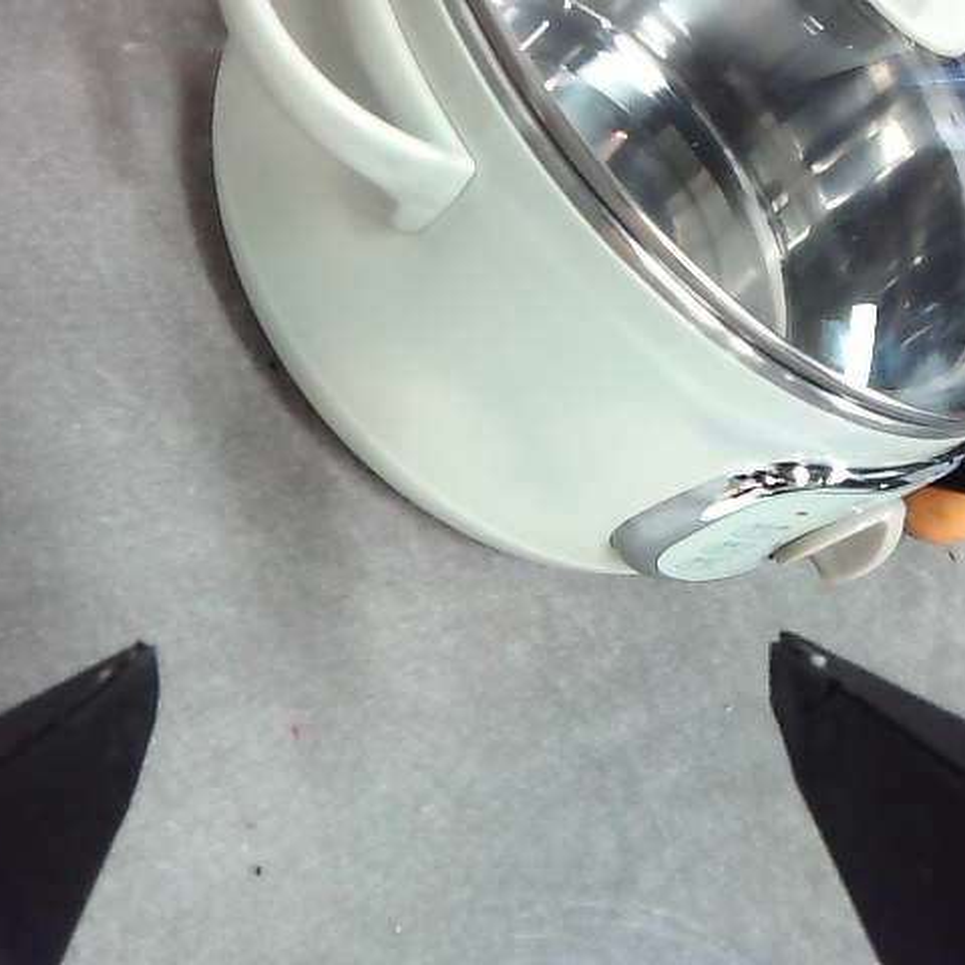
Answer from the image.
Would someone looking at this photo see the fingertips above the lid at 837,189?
no
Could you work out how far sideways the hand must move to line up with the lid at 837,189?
right 13.4 centimetres
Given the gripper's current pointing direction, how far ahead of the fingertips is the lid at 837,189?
23.3 centimetres
